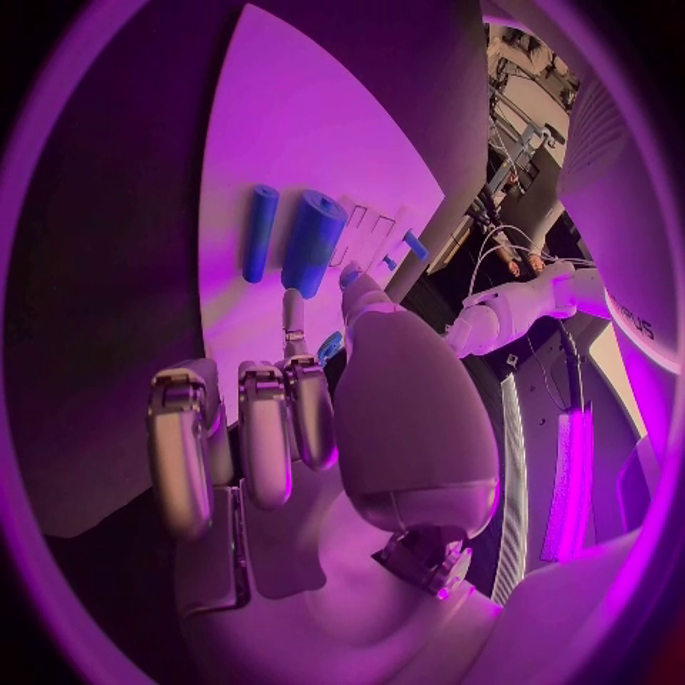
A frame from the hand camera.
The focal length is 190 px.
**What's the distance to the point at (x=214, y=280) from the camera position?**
About 0.107 meters from the camera.

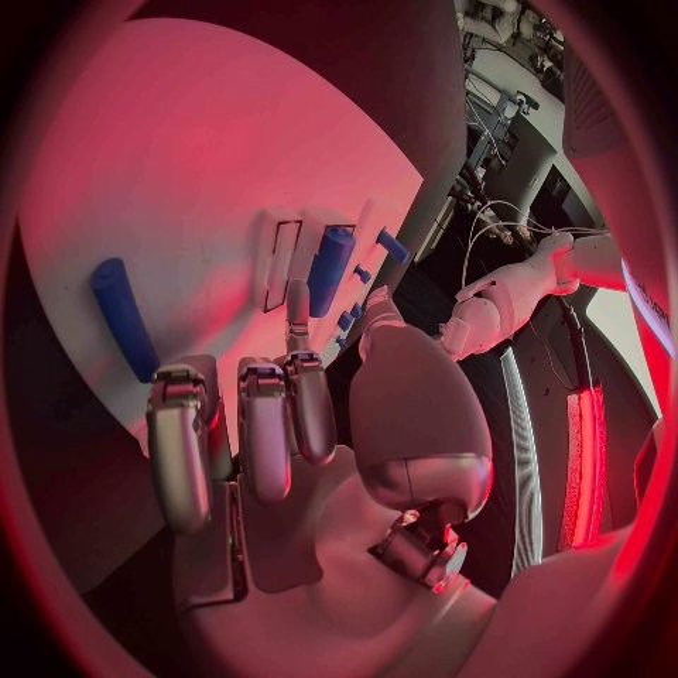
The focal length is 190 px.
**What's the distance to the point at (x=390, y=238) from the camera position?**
About 0.209 meters from the camera.

